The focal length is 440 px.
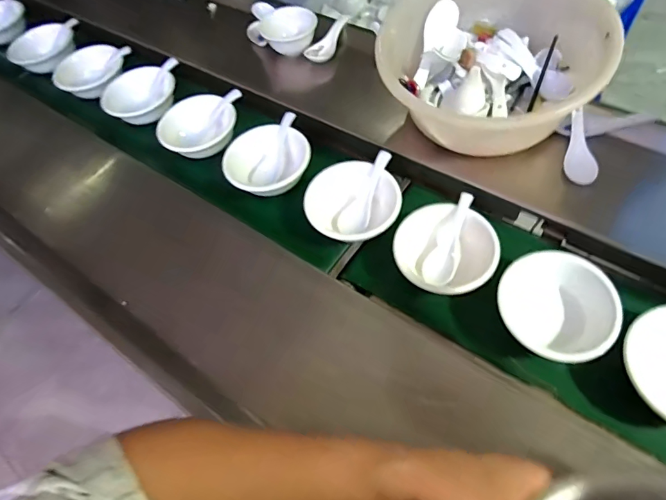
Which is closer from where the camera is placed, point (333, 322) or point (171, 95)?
point (333, 322)

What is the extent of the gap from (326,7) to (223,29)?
56.3 cm

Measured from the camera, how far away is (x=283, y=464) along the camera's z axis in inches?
11.47

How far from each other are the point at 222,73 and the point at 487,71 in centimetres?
102.4

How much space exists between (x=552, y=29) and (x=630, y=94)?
57.03 inches

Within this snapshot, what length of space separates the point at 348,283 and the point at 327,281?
0.041 meters

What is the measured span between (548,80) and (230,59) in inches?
42.02

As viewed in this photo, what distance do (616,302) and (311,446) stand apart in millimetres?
323

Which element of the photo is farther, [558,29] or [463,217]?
[558,29]

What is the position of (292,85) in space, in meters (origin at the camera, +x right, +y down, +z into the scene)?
(-0.063, -0.265, 0.714)

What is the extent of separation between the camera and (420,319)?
1.626 ft

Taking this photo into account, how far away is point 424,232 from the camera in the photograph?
51.6 centimetres

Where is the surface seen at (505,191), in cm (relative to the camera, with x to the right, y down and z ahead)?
(23.2, -7.8, 57.7)

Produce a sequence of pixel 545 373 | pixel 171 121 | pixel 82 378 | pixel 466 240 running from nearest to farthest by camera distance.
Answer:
pixel 545 373 → pixel 466 240 → pixel 171 121 → pixel 82 378

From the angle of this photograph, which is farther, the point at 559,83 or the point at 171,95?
the point at 171,95

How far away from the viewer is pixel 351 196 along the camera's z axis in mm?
564

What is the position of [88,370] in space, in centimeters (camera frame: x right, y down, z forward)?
(-80.4, 39.8, 152.6)

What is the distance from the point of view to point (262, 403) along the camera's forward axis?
44.8 cm

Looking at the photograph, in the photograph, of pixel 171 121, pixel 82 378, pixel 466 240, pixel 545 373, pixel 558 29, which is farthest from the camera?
pixel 82 378

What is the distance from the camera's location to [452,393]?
416 mm

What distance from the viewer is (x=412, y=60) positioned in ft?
1.935

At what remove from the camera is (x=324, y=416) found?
43.3 cm

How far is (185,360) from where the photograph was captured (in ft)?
1.491
